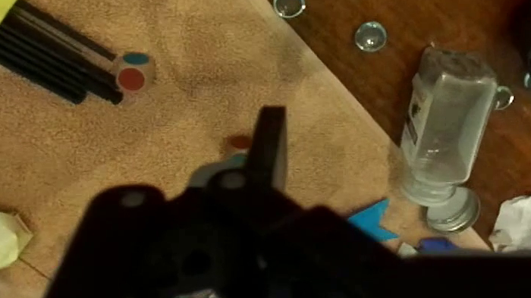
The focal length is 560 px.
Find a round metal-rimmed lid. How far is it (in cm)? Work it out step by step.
Position in the image: (450, 216)
Opposite edges: (431, 228), (477, 197)
Span in pixels = sqrt((477 - 431)**2 + (228 - 197)**2) = 55 px
Real span ~ 4.3 cm
Distance from the camera = focal length * real span / span in pixels = 560 * 4.3 / 55 = 43.8 cm
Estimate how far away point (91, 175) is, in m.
0.385
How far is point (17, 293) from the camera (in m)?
0.416
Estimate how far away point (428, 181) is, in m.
0.374
